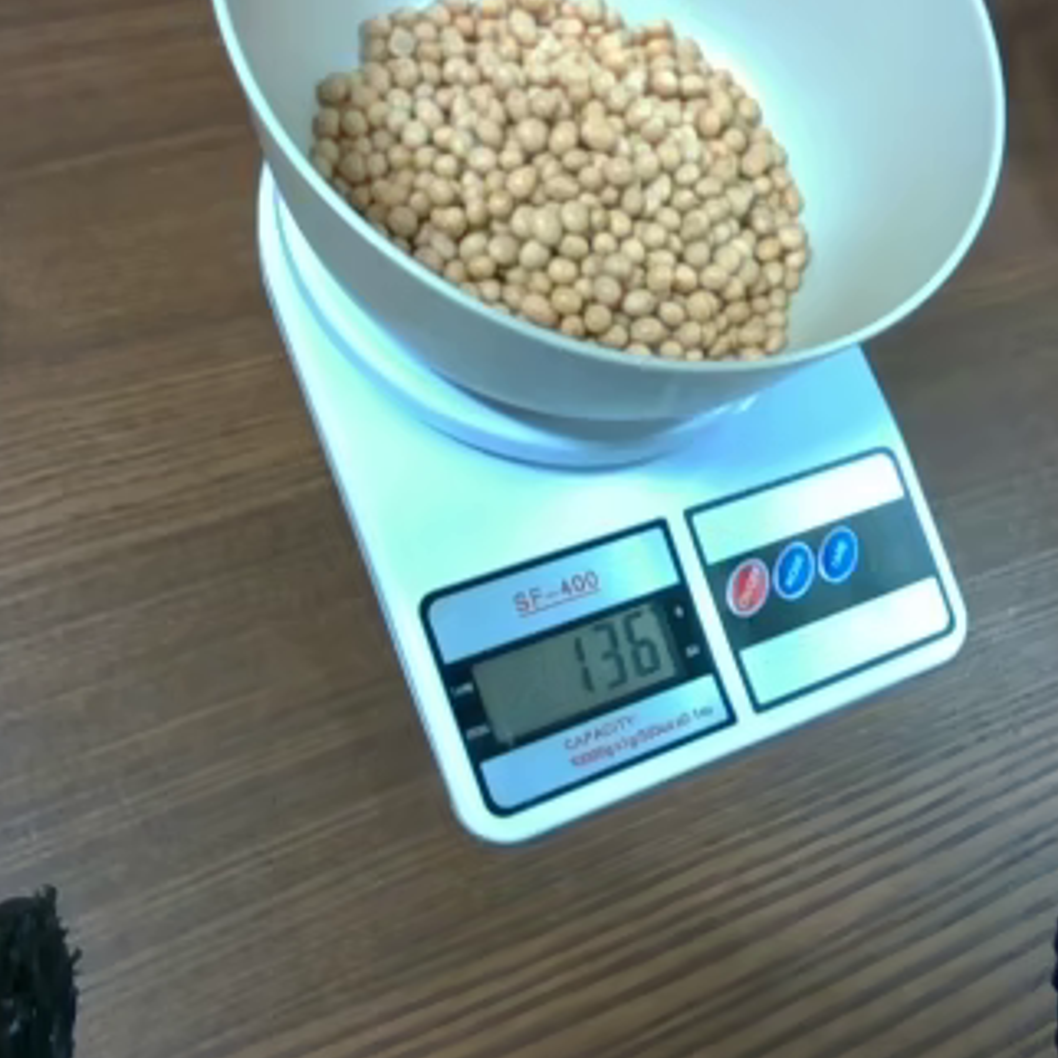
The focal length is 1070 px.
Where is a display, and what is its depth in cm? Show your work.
Position in the image: (606, 655)
Opposite edges: (489, 706), (670, 636)
Size in pixels = √((670 − 489)² + (706 − 636)²) = 194 px
Actual size ≈ 4.8 cm
Distance = focal length × actual size ÷ size in pixels = 1070 × 4.8 ÷ 194 = 26.5 cm
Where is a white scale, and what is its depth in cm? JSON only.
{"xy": [665, 586], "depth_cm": 26.8}
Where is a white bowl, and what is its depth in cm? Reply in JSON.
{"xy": [869, 73], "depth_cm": 26.1}
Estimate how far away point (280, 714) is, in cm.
25.6
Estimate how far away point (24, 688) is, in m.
0.243
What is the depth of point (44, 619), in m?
0.248
